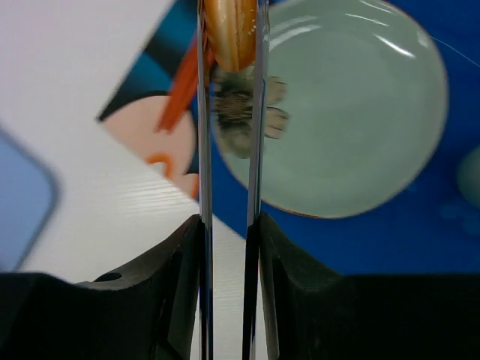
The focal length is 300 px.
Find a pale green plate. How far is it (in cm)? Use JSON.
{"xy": [361, 69], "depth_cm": 26.9}
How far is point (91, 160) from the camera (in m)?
0.35
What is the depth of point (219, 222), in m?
0.31
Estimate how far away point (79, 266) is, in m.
0.35
